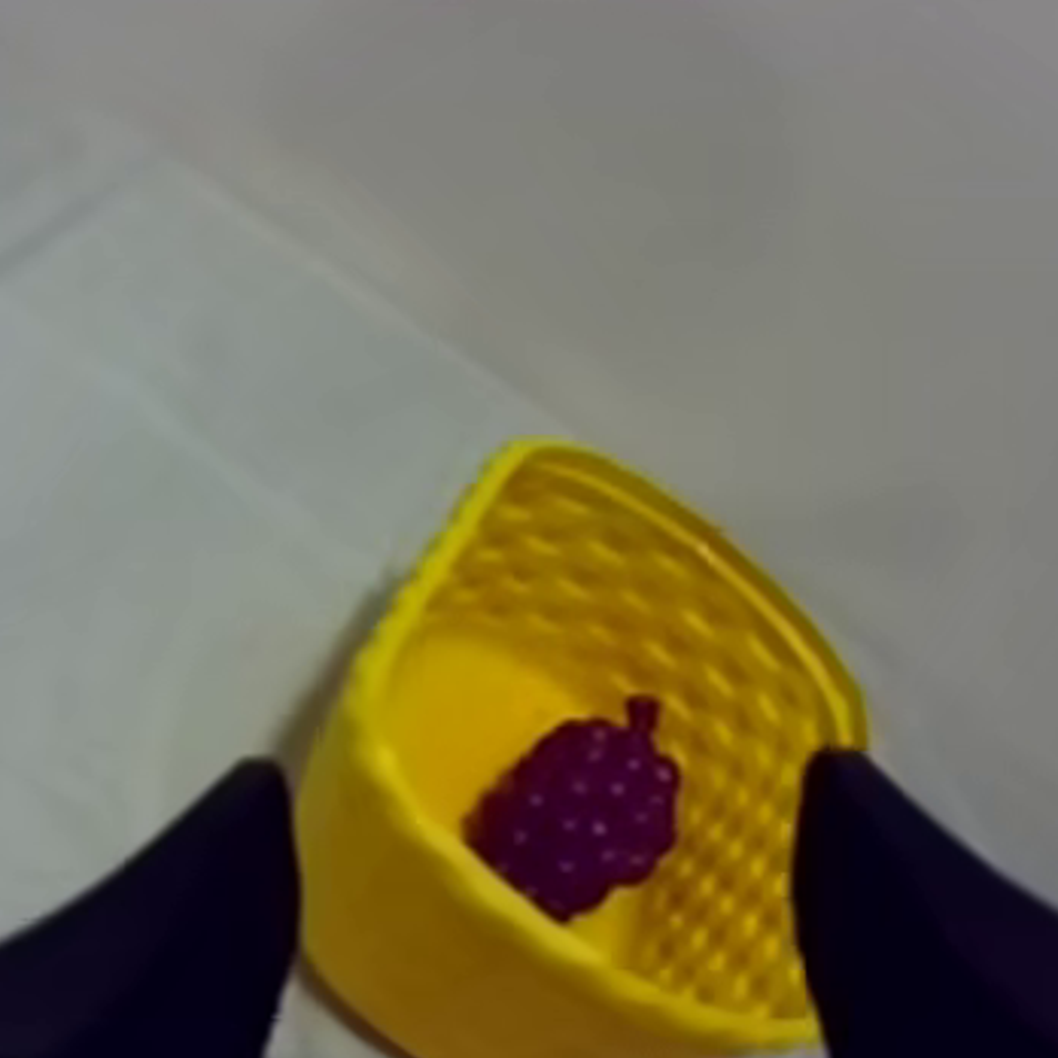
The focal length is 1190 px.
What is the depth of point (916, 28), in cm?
52.3
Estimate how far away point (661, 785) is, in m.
0.429
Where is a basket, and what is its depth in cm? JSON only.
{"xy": [424, 925], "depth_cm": 29.0}
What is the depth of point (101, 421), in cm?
44.2
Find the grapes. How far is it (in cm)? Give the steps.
Pixel: (585, 807)
Edges: (536, 746), (651, 868)
Apparent span = √((651 - 536)² + (868 - 746)²) = 168 px
Real span ≈ 6.0 cm
Distance from the camera = focal length × real span / apparent span = 1190 × 6.0 / 168 = 42.5 cm
